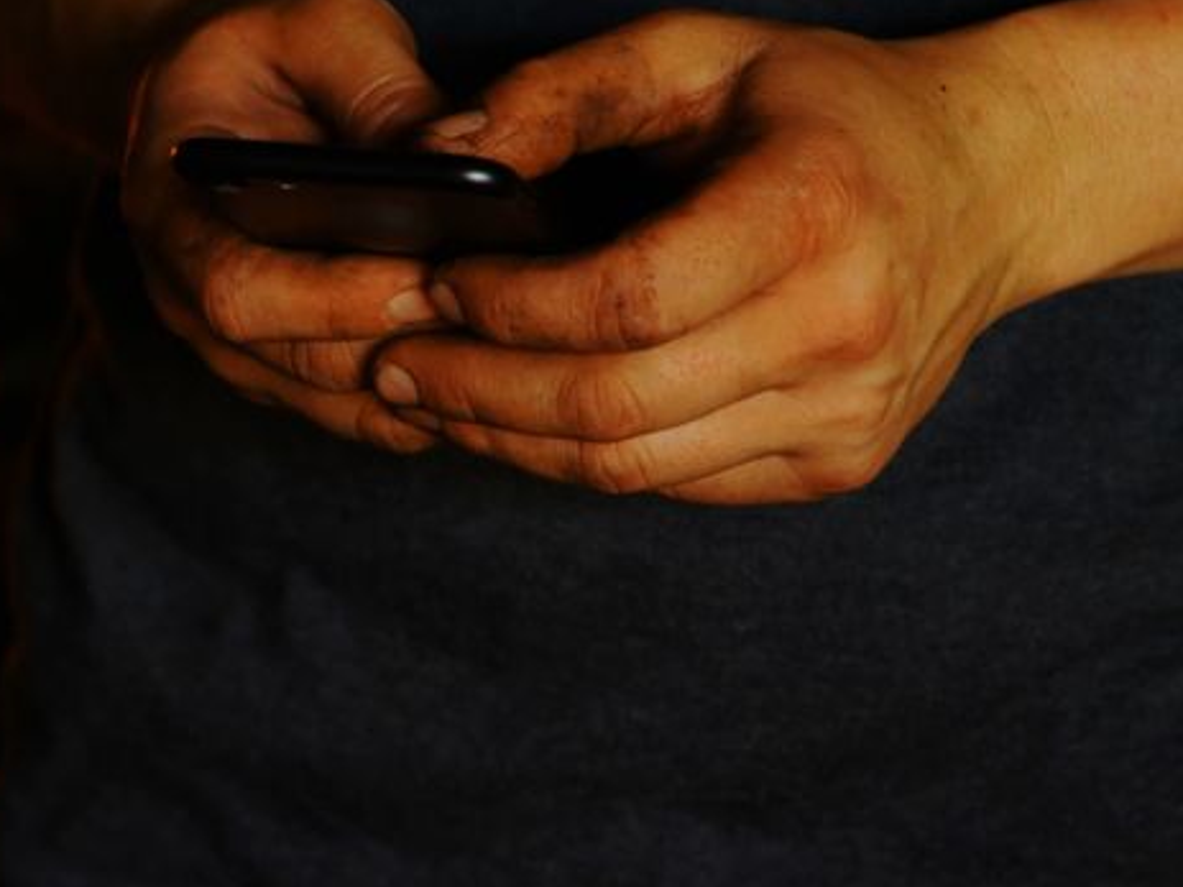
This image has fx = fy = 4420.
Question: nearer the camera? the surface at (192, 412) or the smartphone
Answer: The smartphone.

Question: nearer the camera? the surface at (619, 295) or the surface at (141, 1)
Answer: The surface at (619, 295).

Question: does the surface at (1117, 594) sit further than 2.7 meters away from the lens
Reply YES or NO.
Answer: NO.

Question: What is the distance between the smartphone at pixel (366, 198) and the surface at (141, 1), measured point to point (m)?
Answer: Roughly 0.25 meters.

